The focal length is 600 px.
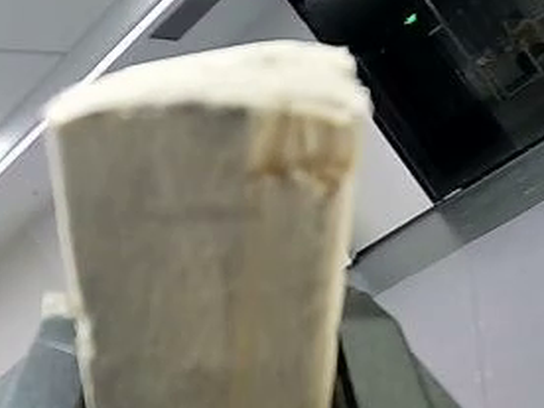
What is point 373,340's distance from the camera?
7.2 centimetres

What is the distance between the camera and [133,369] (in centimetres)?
5.9

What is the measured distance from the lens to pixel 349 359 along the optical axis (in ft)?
0.226

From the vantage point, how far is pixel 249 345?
0.059 metres

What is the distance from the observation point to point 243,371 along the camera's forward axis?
2.34 inches

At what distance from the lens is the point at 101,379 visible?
0.194 ft

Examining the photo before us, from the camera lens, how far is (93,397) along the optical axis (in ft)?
0.196

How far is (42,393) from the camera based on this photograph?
0.063m

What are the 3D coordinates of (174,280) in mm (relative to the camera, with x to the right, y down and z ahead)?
(-9, 7, 57)

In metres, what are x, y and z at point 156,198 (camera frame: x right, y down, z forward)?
(-0.011, -0.001, 0.055)

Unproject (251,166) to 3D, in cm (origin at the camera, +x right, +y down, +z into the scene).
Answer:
(-0.2, -0.3, 5.5)

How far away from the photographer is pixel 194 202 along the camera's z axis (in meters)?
0.055

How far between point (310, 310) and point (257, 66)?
2.5 centimetres
